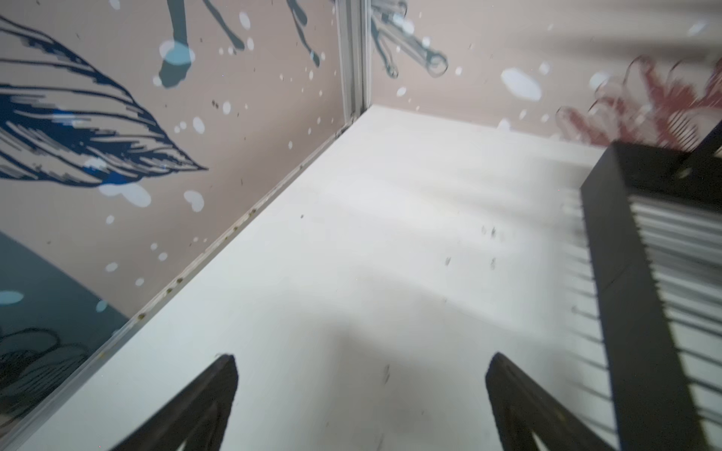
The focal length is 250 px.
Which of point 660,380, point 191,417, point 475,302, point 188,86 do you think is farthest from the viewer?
point 188,86

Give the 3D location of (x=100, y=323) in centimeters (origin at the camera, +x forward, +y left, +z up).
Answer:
(23.3, 23.8, -8.9)

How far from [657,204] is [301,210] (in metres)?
0.363

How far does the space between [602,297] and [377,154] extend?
271mm

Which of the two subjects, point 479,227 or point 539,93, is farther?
point 539,93

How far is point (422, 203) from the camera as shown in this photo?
0.947ft

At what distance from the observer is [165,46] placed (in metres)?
0.224

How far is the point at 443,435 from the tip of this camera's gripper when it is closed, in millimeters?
102

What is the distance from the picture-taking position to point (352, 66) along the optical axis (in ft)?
1.497

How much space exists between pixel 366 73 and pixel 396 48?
6.7cm

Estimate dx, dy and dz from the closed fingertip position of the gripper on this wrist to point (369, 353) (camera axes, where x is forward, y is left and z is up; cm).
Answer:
(8.8, -0.8, -3.9)

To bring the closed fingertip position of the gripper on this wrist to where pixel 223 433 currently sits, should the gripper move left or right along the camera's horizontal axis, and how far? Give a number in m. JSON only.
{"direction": "left", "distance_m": 0.046}

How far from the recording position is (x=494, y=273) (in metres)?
0.224

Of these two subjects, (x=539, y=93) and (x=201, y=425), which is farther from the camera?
(x=539, y=93)

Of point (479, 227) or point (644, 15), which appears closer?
point (479, 227)

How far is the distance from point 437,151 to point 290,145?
220mm

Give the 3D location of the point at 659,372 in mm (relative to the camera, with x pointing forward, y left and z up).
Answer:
(126, -149, -71)

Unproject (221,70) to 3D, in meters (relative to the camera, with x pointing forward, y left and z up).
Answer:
(0.273, 0.149, 0.151)

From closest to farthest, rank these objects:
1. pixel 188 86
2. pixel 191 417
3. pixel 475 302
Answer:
pixel 191 417, pixel 475 302, pixel 188 86

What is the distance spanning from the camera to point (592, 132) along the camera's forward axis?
37.7 cm

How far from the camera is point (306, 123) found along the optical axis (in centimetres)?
40.9

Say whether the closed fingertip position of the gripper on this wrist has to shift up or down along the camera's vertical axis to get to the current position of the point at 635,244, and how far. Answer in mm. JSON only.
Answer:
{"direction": "up", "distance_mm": 36}

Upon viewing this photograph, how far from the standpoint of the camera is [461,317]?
19.8 centimetres

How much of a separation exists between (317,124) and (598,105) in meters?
0.417

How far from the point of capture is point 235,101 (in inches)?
11.68

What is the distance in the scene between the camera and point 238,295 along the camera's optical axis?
8.55 inches

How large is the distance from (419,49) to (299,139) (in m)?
0.243
